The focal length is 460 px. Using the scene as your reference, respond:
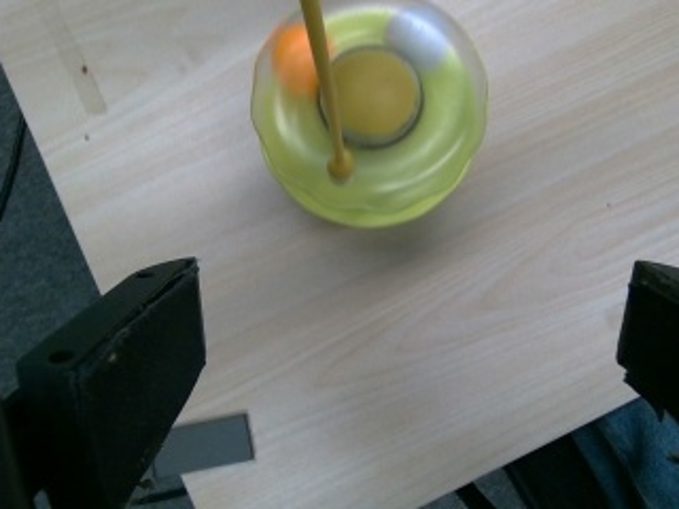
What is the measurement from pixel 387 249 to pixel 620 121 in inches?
5.14

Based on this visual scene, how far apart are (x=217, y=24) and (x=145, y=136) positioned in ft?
0.213

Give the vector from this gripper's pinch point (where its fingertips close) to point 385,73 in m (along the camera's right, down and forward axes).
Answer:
(-0.001, -0.071, 0.048)

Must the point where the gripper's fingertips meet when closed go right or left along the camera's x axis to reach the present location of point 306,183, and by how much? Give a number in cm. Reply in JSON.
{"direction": "left", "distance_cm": 2.9}

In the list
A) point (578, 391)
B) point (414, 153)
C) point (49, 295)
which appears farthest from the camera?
point (49, 295)

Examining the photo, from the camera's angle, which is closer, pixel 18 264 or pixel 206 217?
pixel 206 217

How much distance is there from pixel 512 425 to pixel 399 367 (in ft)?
0.193

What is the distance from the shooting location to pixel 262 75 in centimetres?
16.5

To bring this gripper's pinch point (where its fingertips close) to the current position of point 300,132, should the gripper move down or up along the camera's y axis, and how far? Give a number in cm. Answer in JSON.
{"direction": "up", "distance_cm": 5.0}

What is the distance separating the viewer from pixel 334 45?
0.166 metres

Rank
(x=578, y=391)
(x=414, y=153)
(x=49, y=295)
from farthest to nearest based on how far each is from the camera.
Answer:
(x=49, y=295), (x=578, y=391), (x=414, y=153)

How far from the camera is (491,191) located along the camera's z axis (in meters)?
0.216

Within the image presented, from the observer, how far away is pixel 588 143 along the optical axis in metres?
0.215

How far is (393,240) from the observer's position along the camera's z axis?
8.52 inches

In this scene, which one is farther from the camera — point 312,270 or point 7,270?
point 7,270

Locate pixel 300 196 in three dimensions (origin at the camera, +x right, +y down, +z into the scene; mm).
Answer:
(-14, -22, 174)

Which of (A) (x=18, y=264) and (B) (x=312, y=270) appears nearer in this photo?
(B) (x=312, y=270)

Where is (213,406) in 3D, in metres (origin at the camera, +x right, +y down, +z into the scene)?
(-0.058, 0.070, 0.215)

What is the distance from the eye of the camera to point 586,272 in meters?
0.212

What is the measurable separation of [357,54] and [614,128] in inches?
5.45

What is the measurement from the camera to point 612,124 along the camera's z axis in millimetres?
216

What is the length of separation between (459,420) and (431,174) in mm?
118

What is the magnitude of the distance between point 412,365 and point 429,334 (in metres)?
0.017

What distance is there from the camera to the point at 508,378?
210mm

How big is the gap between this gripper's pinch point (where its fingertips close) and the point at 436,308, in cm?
10.7

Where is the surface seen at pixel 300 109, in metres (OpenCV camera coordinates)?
(-0.013, -0.051, 0.162)

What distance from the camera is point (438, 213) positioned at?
8.52 inches
